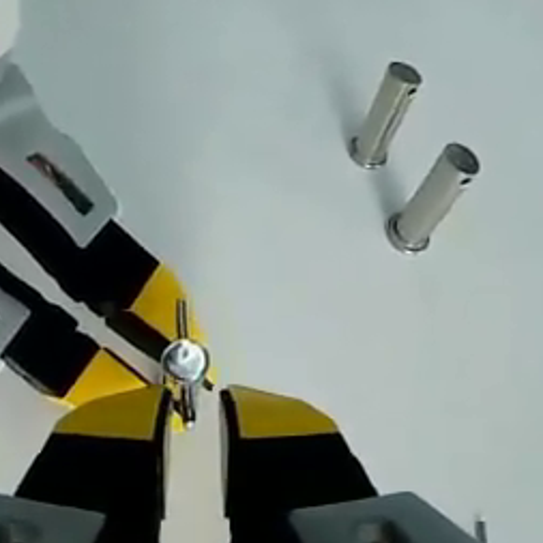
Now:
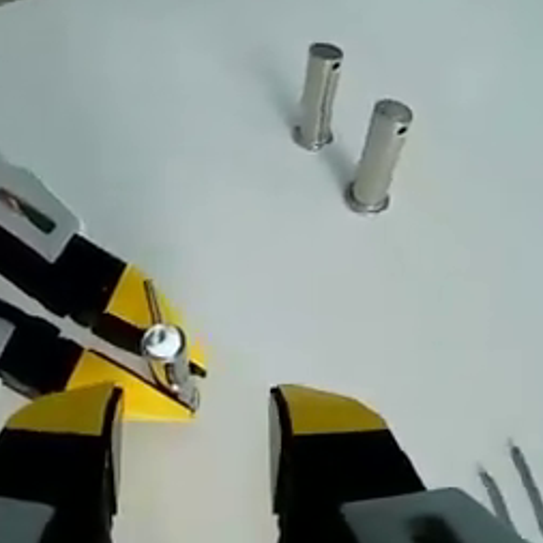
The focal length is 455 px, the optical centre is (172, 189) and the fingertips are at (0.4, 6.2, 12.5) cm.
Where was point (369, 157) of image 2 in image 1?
[423, 196]
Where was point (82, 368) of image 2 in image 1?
[94, 367]
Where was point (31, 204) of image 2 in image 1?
[69, 178]
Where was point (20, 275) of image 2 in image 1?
[44, 253]
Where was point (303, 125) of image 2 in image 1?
[360, 139]
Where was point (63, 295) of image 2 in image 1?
[85, 280]
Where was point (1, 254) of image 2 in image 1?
[28, 226]
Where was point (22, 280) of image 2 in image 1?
[46, 258]
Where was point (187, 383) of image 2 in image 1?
[195, 397]
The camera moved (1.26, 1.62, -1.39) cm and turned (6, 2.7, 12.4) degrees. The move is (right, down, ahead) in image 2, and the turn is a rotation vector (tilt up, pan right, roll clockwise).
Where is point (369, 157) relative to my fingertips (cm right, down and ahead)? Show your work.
Match in image 1: (423, 196)
Lens distortion: too large to triangulate
Depth ≈ 21.4 cm
Right of the camera ≈ 9.9 cm
Down from the camera ≈ -1.6 cm
From the fingertips = (right, down, depth) − fingertips = (9.9, -1.6, 21.4) − (0.4, 6.2, 12.5) = (9.5, -7.8, 8.9) cm
Would closing now pinch that exact spot? no
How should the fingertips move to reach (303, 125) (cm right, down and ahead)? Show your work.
Match in image 1: (360, 139)
Lens distortion: too large to triangulate
Depth ≈ 26.8 cm
Right of the camera ≈ 8.0 cm
Down from the camera ≈ -3.9 cm
From the fingertips = (right, down, depth) − fingertips = (8.0, -3.9, 26.8) − (0.4, 6.2, 12.5) = (7.6, -10.1, 14.3) cm
Would closing now pinch that exact spot? no
